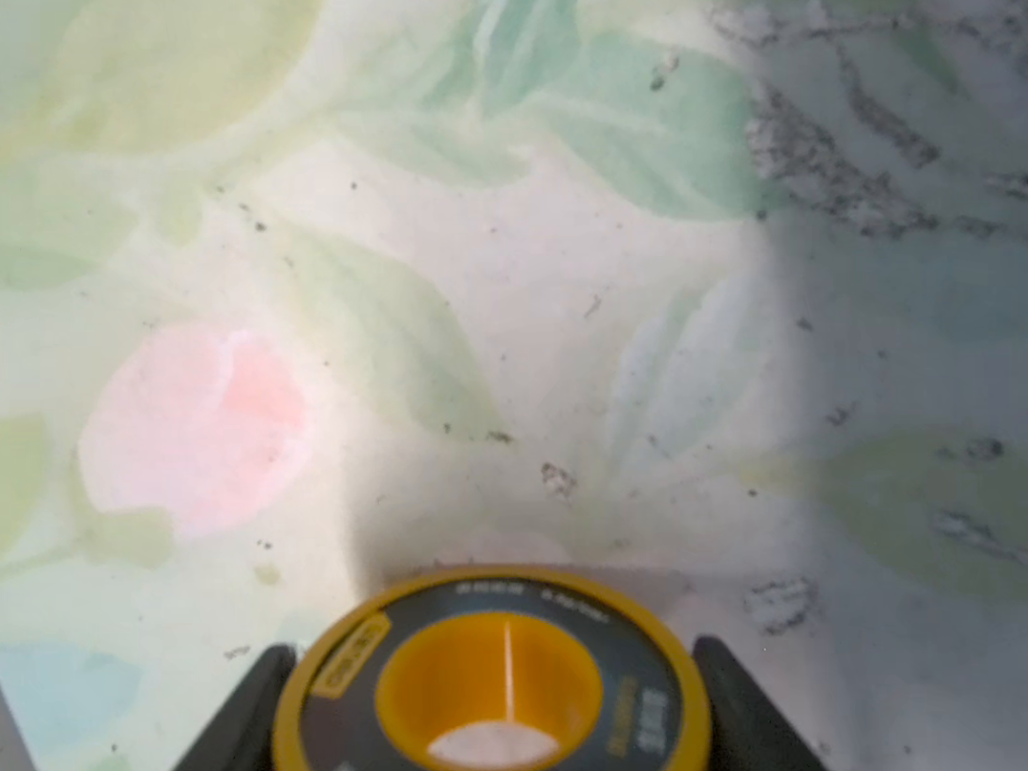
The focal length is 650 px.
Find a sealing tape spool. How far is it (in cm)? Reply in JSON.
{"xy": [483, 643], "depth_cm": 9.3}
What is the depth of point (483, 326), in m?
0.102
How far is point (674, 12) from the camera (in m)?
0.092
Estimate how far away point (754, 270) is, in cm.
9.8
